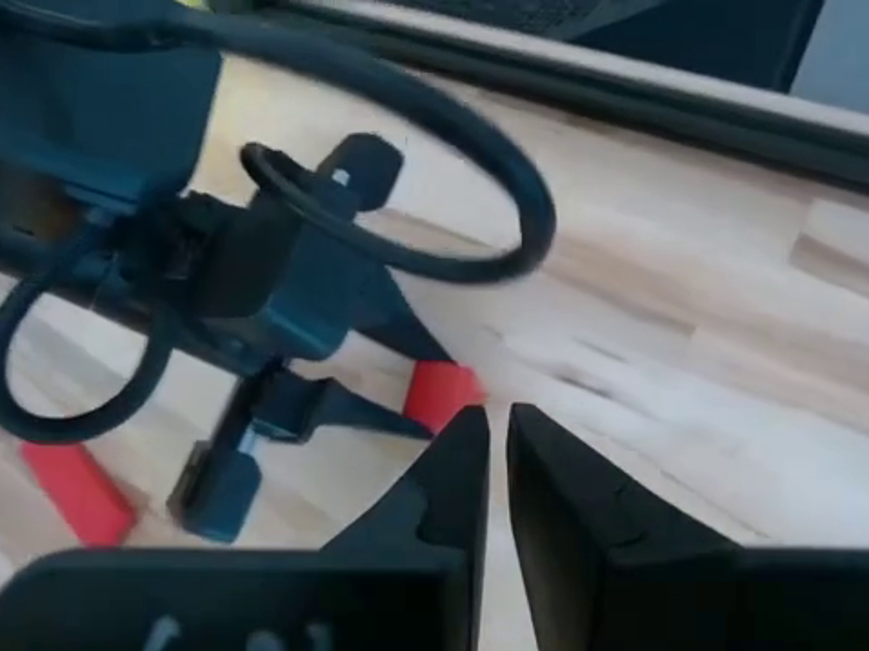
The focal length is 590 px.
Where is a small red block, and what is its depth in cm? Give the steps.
Pixel: (93, 506)
Opposite edges: (54, 506), (102, 470)
Apparent span = √((102 - 54)² + (506 - 470)²) = 60 px
Real span ≈ 3.6 cm
Distance from the camera = focal length · real span / apparent span = 590 · 3.6 / 60 = 35.4 cm
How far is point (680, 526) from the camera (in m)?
0.062
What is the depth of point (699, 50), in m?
0.757
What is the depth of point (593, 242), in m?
0.328
